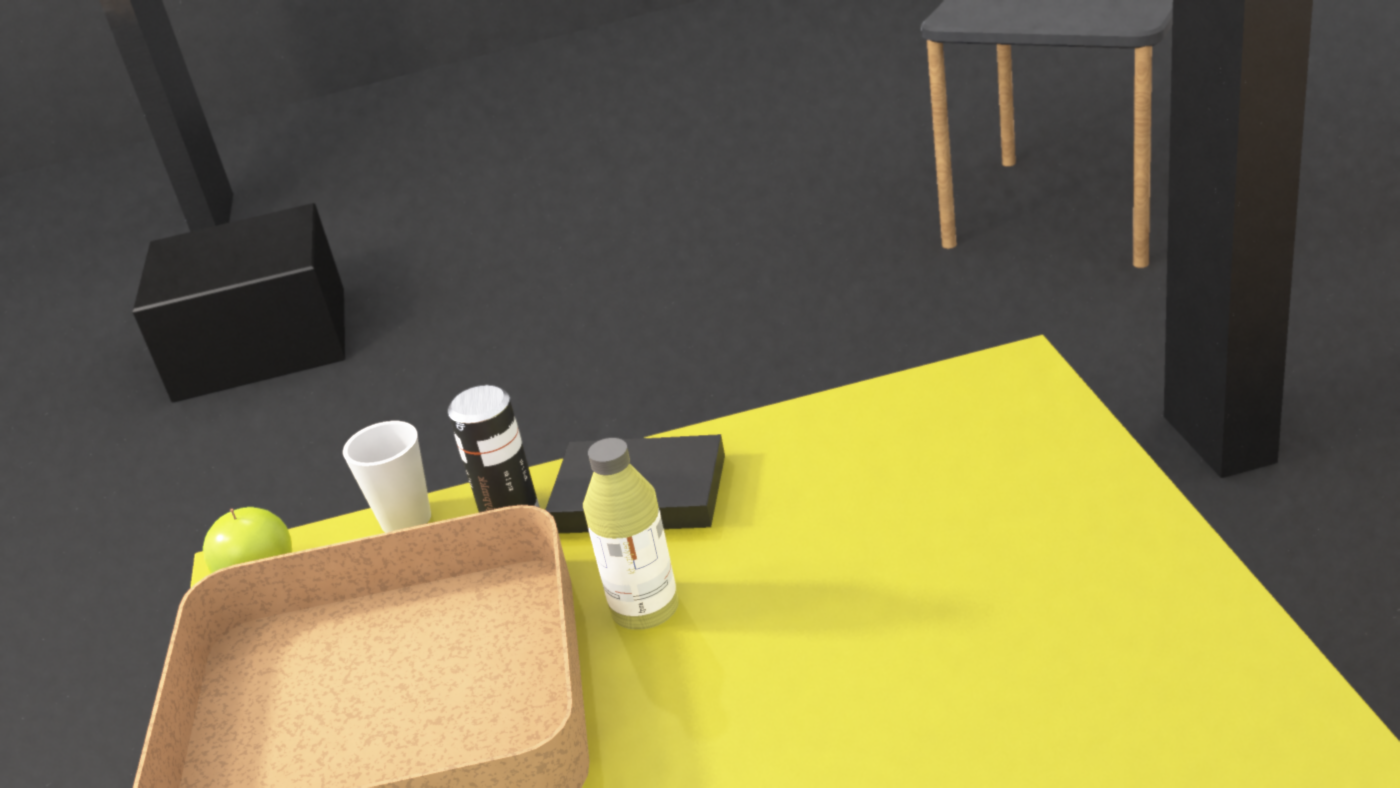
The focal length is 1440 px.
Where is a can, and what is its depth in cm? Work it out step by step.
Location: (492, 449)
Opposite edges: (474, 387), (506, 506)
Apparent size = sqrt((506 - 474)**2 + (506 - 387)**2) = 123 px
Actual size ~ 10.7 cm
Distance = focal length * actual size / apparent size = 1440 * 10.7 / 123 = 125.3 cm
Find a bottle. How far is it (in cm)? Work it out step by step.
Location: (628, 539)
Opposite edges: (592, 542), (661, 525)
Apparent size = sqrt((661 - 592)**2 + (542 - 525)**2) = 71 px
Actual size ~ 5.5 cm
Distance = focal length * actual size / apparent size = 1440 * 5.5 / 71 = 111.5 cm
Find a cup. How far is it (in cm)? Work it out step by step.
Location: (391, 477)
Opposite edges: (358, 483), (422, 469)
Apparent size = sqrt((422 - 358)**2 + (483 - 469)**2) = 66 px
Actual size ~ 5.7 cm
Distance = focal length * actual size / apparent size = 1440 * 5.7 / 66 = 124.4 cm
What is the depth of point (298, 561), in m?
1.205
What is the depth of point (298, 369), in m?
2.873
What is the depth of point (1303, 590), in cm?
193.9
